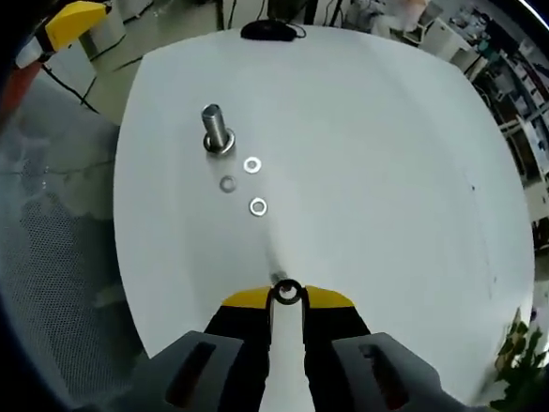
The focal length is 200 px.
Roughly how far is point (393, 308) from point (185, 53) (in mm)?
536

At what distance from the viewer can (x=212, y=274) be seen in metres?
0.185

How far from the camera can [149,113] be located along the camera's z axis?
232 millimetres

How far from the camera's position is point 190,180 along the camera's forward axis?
0.685 ft

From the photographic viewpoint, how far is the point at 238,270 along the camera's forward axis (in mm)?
188

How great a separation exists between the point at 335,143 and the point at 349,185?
0.191ft

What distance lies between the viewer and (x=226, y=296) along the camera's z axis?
181mm

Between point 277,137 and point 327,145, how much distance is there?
6.3cm

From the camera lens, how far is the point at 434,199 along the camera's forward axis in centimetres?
22.7

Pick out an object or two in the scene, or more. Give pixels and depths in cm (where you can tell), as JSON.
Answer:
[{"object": "white table", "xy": [380, 154], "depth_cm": 23.6}, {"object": "dark washer", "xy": [287, 292]}, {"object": "threaded stud", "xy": [215, 129], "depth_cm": 17.3}]

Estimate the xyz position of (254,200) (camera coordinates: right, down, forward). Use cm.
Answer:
(-2.0, -0.6, 20.7)

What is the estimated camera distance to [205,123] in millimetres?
164

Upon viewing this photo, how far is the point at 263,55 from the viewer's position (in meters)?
0.277

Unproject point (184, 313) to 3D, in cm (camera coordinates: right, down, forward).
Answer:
(-9.6, 11.3, 17.1)

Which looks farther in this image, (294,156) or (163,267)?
(294,156)

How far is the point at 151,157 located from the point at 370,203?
277mm

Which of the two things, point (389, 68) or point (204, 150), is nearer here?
point (204, 150)

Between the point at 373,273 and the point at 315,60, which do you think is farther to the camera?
the point at 315,60
